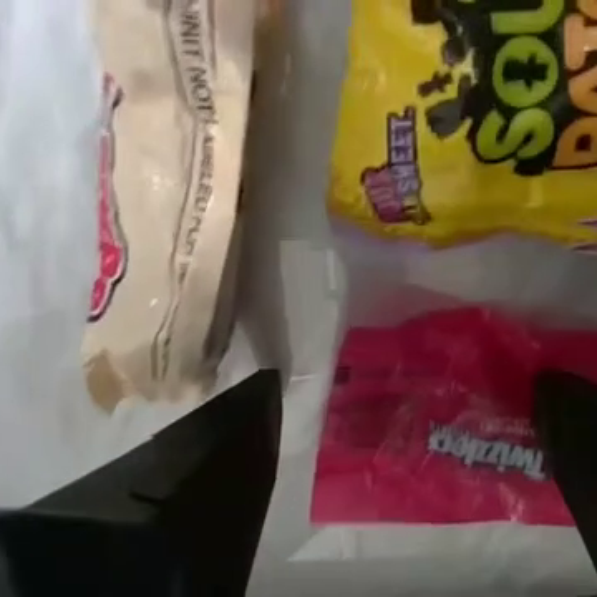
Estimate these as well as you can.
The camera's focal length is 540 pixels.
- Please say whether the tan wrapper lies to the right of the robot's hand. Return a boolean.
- false
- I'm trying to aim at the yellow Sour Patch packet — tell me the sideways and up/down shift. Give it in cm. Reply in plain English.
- 1.7 cm to the right and 5.4 cm up to line up with the yellow Sour Patch packet.
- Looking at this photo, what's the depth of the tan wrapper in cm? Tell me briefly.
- Somewhere near 6.9 cm.
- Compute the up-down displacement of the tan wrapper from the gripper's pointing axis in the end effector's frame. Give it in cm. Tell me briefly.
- Nudge it 4.6 cm up.
